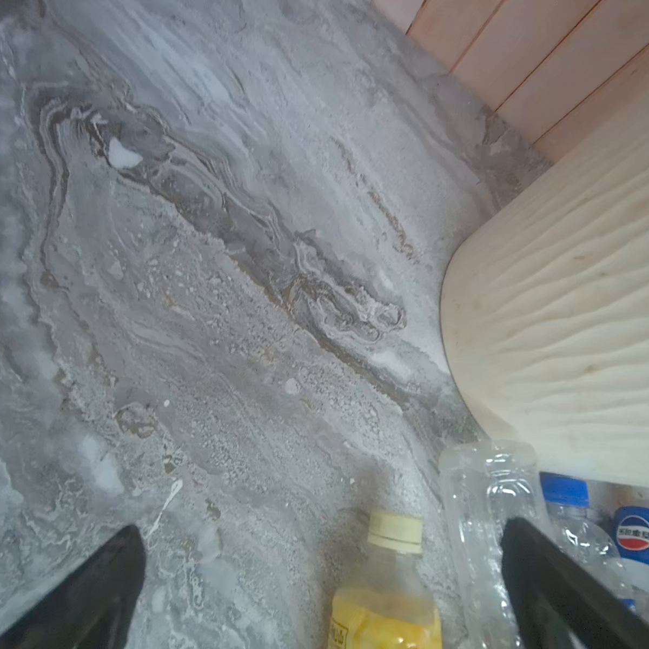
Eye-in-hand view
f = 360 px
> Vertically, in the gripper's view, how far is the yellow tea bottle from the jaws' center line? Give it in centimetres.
down by 10.7 cm
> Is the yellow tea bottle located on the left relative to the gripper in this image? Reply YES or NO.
NO
